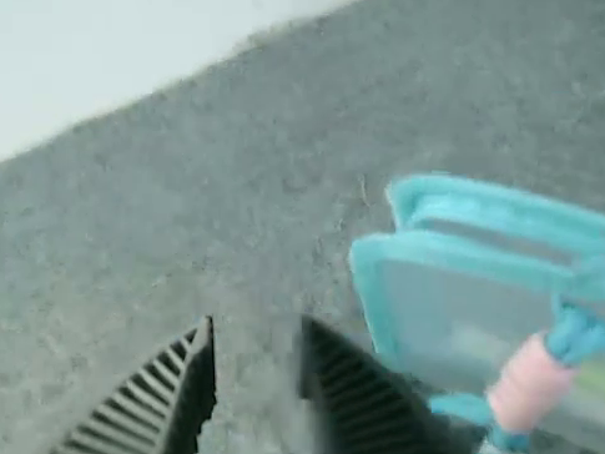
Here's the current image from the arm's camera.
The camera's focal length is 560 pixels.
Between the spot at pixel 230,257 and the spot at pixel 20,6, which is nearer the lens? spot at pixel 230,257
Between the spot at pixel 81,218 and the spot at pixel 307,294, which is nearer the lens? spot at pixel 307,294
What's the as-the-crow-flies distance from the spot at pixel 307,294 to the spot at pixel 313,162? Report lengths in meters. 0.076
